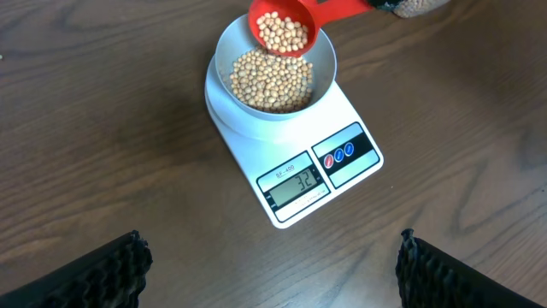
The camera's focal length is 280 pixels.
lateral gap from the fingertips to the bowl at (238,42): left: 40 millimetres
TCP centering move for the scoop at (314,14): right: 32 millimetres; up: 75 millimetres
the scale at (306,155) approach depth from the gripper tips: 211 millimetres
